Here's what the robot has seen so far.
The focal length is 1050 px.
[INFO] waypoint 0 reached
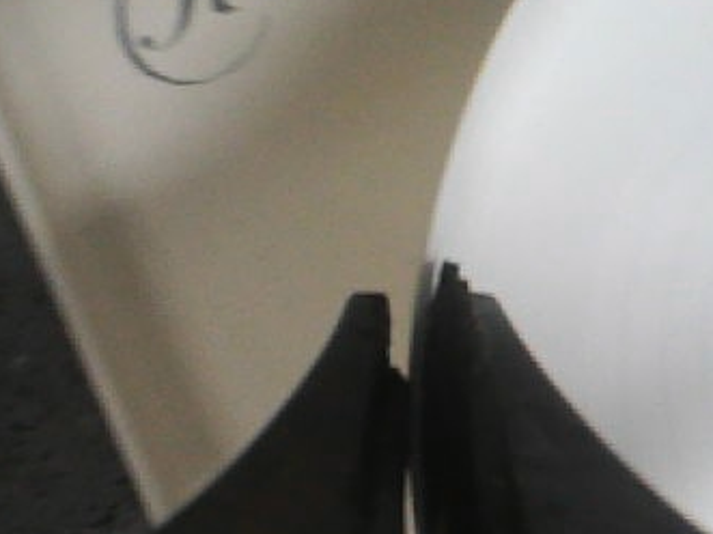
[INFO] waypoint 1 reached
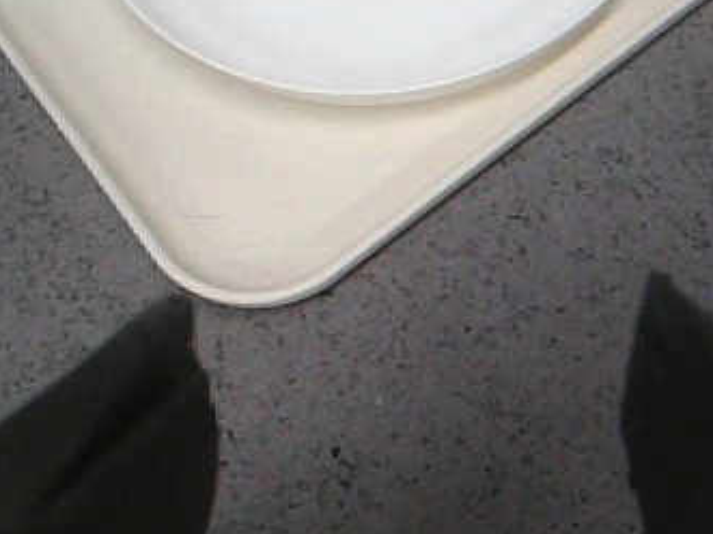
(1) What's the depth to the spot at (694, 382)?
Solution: 100 mm
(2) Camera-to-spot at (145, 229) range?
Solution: 287 mm
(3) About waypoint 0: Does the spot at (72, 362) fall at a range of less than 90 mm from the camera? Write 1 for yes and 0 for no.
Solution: 0
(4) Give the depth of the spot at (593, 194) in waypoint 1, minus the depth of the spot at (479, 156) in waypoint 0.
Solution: 141 mm
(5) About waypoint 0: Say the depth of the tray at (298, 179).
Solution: 207 mm
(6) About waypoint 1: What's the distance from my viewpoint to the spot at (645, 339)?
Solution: 113 mm
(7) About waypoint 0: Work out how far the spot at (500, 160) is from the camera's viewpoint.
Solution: 145 mm
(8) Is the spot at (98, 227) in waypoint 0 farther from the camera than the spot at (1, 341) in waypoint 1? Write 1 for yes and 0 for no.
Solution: 0
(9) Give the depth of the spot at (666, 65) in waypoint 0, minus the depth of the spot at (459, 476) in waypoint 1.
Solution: -110 mm
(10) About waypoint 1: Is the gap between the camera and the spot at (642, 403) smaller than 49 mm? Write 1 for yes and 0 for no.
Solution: 0
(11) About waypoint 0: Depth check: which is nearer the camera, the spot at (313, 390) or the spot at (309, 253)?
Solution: The spot at (313, 390)
